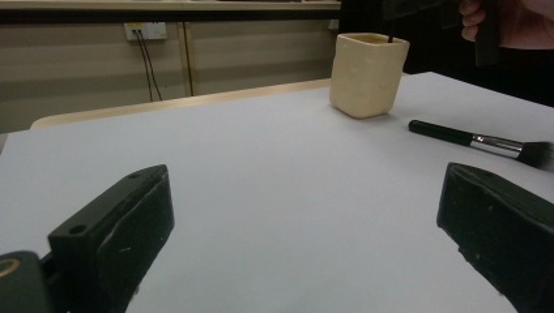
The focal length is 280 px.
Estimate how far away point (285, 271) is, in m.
0.200
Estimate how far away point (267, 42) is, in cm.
161.5
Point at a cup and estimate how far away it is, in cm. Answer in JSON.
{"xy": [370, 58], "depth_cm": 37.2}
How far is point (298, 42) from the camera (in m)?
1.716
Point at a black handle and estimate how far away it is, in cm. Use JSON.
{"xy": [488, 41], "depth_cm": 34.2}
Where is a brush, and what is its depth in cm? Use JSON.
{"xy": [533, 153], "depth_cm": 32.6}
